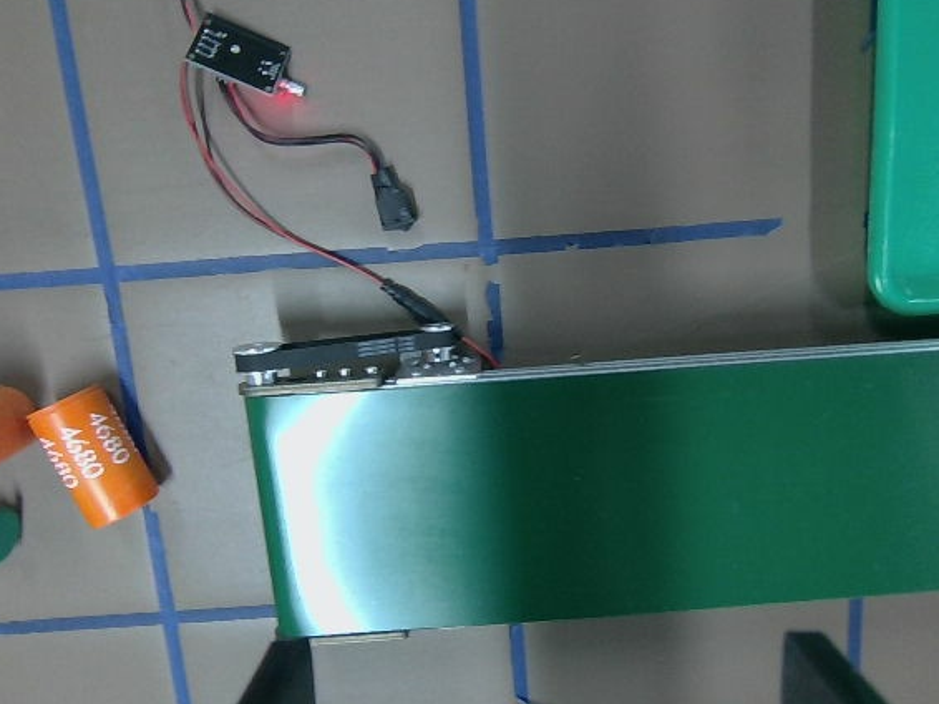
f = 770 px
1. For alignment with the orange cylinder seen at (82, 432), would you move the gripper left or right?
left
2. Along the approach axis only, how far from the fingertips to the orange cylinder seen at (82, 432)?
30.2 centimeters
